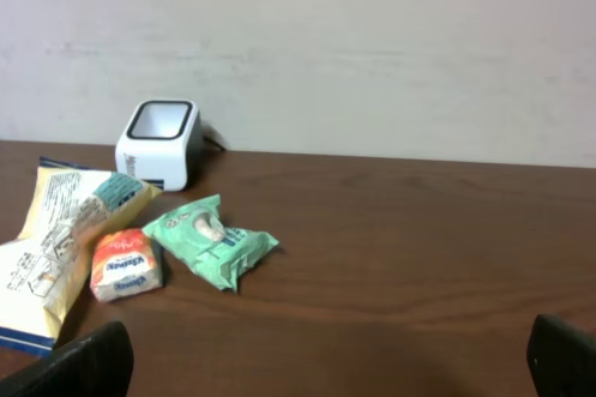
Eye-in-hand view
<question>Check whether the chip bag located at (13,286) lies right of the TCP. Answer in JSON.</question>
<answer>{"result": false}</answer>
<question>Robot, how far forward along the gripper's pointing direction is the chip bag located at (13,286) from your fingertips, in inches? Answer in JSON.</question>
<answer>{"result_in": 6.3}</answer>
